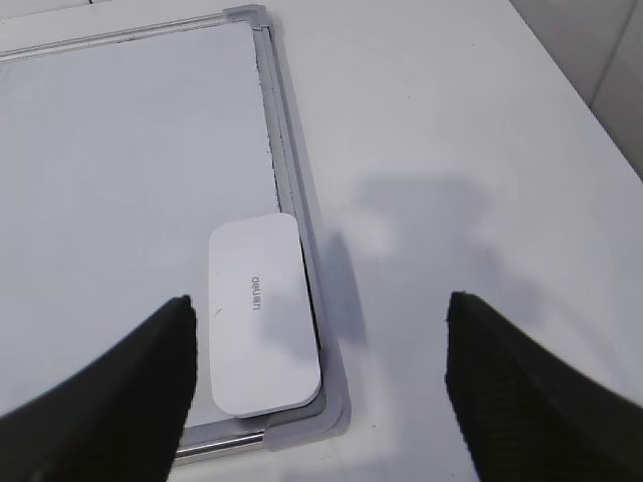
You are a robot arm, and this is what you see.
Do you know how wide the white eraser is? 6.1 centimeters.
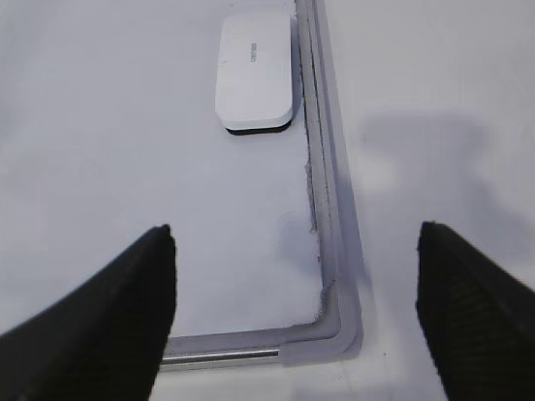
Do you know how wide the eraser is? 6.4 centimeters.
